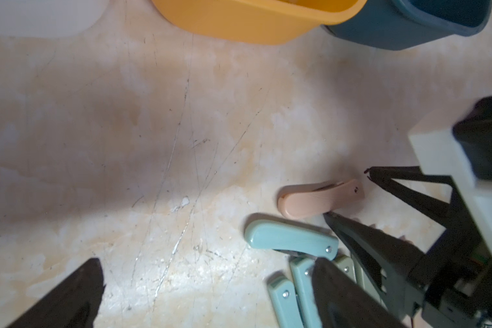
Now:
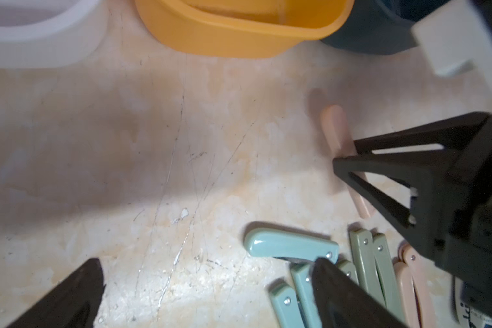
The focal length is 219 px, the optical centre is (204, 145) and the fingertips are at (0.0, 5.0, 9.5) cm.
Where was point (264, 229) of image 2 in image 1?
[265, 221]
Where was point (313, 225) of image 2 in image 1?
[314, 219]
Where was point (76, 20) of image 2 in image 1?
out of view
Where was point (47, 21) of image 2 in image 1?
out of view
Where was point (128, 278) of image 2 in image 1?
[124, 267]
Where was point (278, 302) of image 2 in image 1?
[276, 295]
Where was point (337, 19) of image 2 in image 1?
[356, 3]
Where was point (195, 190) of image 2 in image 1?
[196, 178]
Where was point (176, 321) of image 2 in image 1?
[173, 311]
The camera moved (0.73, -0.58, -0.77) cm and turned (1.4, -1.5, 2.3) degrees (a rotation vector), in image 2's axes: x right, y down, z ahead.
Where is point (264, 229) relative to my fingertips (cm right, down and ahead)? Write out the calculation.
Match in image 1: (265, 221)
Lens distortion: small
Corrected for the turn = (265, 221) rotated by (-1.4, 1.5, -2.3) degrees = (275, 225)
Parallax in x = 275 − 264 = 11 px
Pixels from centre = 275 − 204 = 71 px
Depth = (focal length × move right − pixels from centre × move ahead) ÷ parallax = (219 × 0.73 − 71 × (-0.77)) ÷ 11 = (159.87 − (-54.67)) ÷ 11 = 214.54 ÷ 11 = 19.5 cm
Right of the camera ≈ 5.4 cm
Down from the camera ≈ 7.0 cm
From the fingertips = (right, down, depth) − fingertips = (5.4, 7.0, 19.5) − (0.0, 5.0, 9.5) = (5.4, 2.0, 10.0) cm
Between the fingers? no
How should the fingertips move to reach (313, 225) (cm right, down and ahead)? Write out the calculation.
Match in image 1: (314, 219)
Lens distortion: small
Corrected for the turn = (314, 219) rotated by (-1.4, 1.5, -2.3) degrees = (325, 221)
Parallax in x = 325 − 313 = 12 px
Pixels from centre = 325 − 204 = 121 px
Depth = (focal length × move right − pixels from centre × move ahead) ÷ parallax = (219 × 0.73 − 121 × (-0.77)) ÷ 12 = (159.87 − (-93.17)) ÷ 12 = 253.04 ÷ 12 = 21.1 cm
Right of the camera ≈ 10.5 cm
Down from the camera ≈ 7.3 cm
From the fingertips = (right, down, depth) − fingertips = (10.5, 7.3, 21.1) − (0.0, 5.0, 9.5) = (10.5, 2.3, 11.6) cm
Between the fingers? no
